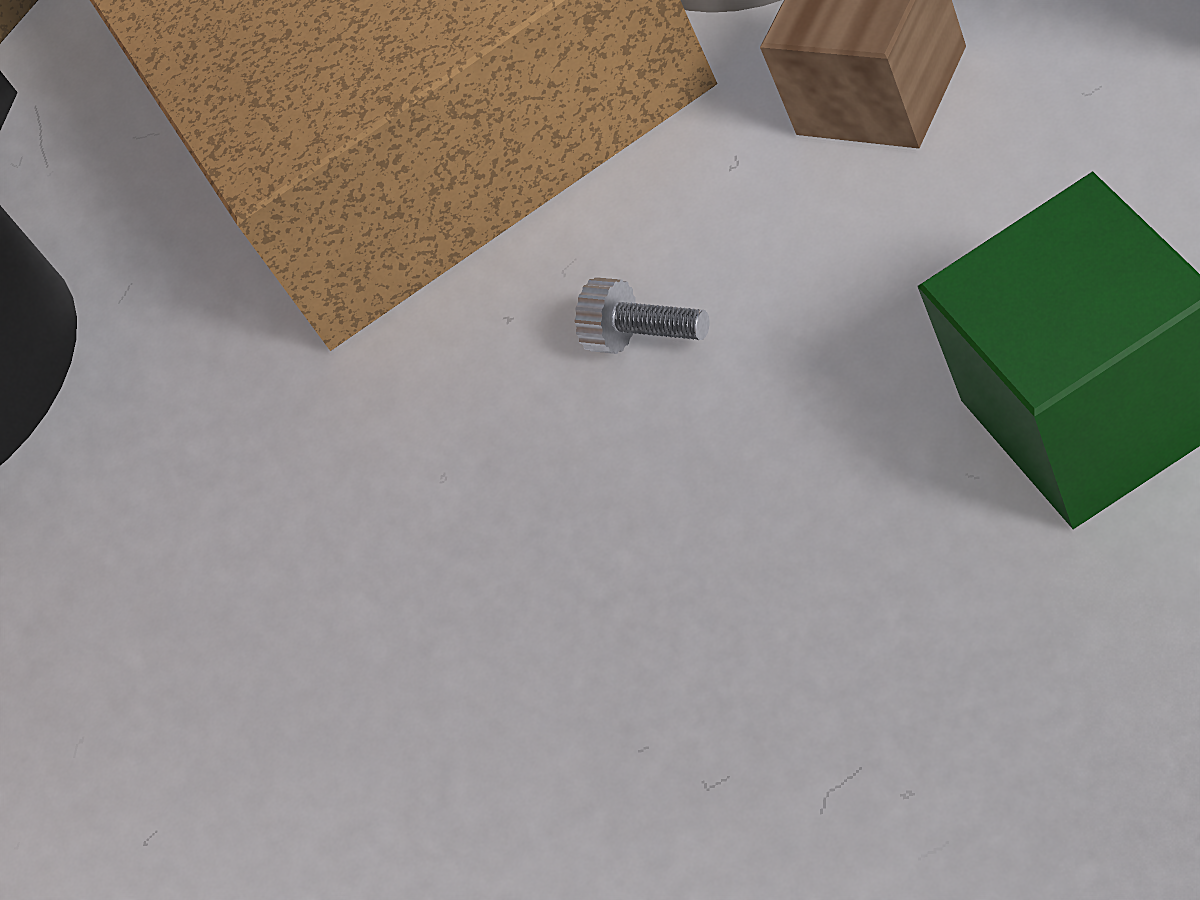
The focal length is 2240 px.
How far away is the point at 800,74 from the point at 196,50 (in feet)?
0.418

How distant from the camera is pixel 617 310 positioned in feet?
1.409

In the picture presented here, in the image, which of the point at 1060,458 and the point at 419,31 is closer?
the point at 1060,458

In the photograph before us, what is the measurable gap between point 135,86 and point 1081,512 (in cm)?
27.0

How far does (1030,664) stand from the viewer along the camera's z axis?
1.205 ft

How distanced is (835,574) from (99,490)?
164 mm

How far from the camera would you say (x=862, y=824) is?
1.187 feet

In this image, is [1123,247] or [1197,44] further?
[1197,44]

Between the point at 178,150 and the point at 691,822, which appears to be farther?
the point at 178,150

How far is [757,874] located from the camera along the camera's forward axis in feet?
1.192

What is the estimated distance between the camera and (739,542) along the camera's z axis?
401 mm

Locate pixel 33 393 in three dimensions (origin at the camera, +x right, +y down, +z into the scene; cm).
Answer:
(-12.1, -1.2, 47.9)

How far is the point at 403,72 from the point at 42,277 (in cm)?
10.3

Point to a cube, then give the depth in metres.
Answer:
[1076, 346], 0.356 metres

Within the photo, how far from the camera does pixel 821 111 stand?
1.449 feet

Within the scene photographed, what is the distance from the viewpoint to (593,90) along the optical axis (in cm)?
45.3

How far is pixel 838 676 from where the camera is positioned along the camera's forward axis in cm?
37.9

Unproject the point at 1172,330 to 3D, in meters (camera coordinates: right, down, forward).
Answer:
(0.090, -0.019, 0.353)
